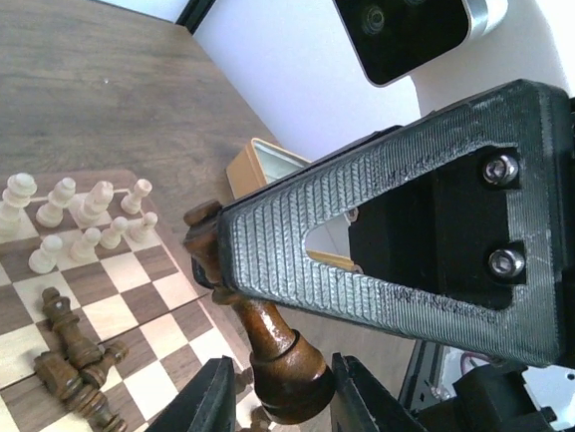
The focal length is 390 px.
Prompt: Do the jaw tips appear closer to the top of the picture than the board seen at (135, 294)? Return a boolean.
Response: False.

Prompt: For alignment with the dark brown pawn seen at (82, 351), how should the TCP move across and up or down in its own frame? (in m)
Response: Left by 0.118 m, down by 0.086 m.

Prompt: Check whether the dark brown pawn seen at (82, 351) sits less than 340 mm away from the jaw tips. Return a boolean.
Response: True

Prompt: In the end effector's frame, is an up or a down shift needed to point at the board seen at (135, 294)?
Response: Down.

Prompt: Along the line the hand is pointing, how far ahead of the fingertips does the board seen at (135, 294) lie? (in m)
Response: 0.178 m.

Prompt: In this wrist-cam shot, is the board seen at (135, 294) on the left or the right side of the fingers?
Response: Left.

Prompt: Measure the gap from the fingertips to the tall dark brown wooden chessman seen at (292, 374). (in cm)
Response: 1.3 cm.

